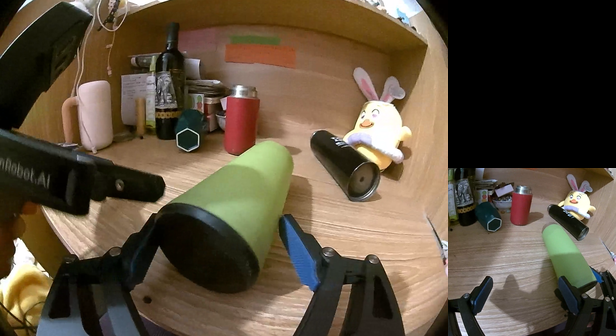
(1) Compute the depth of the green cup seen at [566, 256] in camera coordinates.
Solution: 15.0 centimeters
(2) What's the camera depth reading for the small bowl seen at [502, 203]?
Solution: 30.7 centimeters
(3) What distance is the red flask seen at [520, 208] from the camera at?
Solution: 24.0 centimeters
(4) Which is farther away in this picture, the spot at [552, 320] or the spot at [471, 265]?
Solution: the spot at [471, 265]
